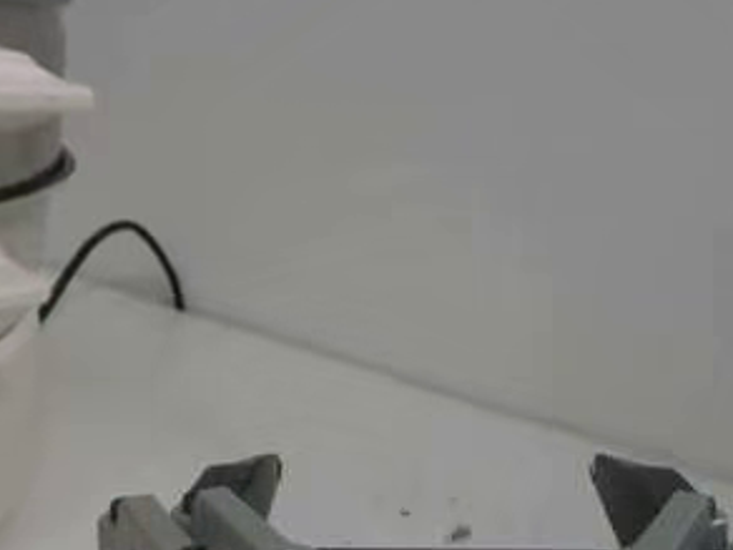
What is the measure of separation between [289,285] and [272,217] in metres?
0.05

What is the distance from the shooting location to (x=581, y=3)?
1.522ft

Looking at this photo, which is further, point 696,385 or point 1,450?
point 696,385

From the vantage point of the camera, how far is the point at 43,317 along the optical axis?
1.870 ft

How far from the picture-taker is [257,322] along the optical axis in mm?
604

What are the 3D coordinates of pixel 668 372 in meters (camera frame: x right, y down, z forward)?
(0.181, 0.058, 0.482)

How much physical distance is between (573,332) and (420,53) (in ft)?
0.65

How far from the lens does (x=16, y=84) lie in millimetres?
233

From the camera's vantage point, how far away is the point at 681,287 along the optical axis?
0.47m

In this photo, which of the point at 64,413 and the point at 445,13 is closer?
the point at 64,413

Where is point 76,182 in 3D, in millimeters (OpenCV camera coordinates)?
(-227, -73, 654)

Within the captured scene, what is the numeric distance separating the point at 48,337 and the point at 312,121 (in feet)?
0.74

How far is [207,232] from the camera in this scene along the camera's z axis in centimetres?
60.9

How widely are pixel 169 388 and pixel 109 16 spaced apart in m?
0.29

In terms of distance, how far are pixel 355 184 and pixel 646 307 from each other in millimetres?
202

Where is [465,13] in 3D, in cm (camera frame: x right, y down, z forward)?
(6.0, -15.8, 49.5)

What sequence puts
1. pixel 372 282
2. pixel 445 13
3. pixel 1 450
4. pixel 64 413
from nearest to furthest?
pixel 1 450 → pixel 64 413 → pixel 445 13 → pixel 372 282

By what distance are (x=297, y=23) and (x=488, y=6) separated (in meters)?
0.13

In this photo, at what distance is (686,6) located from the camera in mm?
439

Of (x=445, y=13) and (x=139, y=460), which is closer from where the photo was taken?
(x=139, y=460)

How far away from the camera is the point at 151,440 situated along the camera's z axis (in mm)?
440

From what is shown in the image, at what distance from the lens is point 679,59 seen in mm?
446

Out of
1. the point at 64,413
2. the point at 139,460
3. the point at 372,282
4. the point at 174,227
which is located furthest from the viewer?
the point at 174,227
